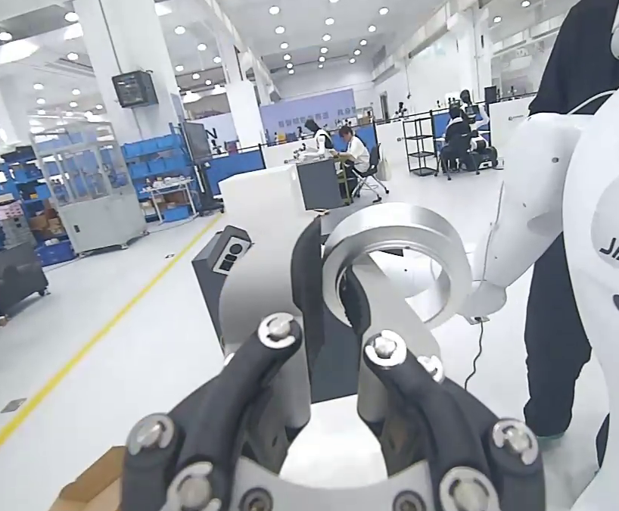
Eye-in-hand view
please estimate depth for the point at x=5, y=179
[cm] 577
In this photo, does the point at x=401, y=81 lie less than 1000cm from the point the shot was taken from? Yes.
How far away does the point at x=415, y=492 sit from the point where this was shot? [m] 0.06
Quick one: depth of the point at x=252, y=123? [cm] 726
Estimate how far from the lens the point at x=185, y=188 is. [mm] 6740
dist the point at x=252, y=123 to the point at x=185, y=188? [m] 1.87
